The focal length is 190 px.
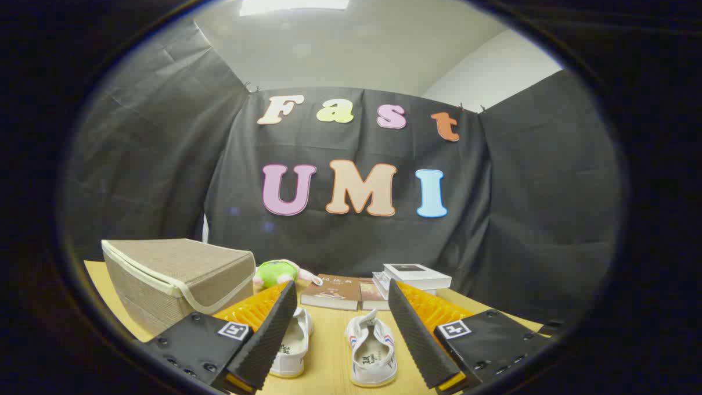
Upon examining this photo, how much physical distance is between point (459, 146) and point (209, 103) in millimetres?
1697

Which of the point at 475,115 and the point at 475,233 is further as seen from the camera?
the point at 475,115

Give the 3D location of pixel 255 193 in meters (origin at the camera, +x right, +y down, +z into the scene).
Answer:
(-0.529, -0.031, 0.971)

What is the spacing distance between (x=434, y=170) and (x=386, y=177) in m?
0.304

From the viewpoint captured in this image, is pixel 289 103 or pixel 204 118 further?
pixel 289 103

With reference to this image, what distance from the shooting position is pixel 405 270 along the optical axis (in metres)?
0.598

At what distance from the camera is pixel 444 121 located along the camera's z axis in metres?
1.122

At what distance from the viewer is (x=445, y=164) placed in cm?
106.0

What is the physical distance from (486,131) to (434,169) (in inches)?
24.21

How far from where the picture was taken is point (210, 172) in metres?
0.931

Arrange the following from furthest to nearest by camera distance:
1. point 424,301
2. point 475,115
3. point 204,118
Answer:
point 475,115 > point 204,118 > point 424,301

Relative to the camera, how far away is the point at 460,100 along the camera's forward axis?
122.0cm

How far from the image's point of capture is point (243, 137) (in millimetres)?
1041

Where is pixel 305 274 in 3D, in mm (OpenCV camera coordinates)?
(-156, 298, 586)

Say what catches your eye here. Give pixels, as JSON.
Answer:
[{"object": "worktop", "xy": [326, 388]}]

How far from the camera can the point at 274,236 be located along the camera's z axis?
0.941 metres

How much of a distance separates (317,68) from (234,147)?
1006 mm

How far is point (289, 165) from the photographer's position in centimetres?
103.1
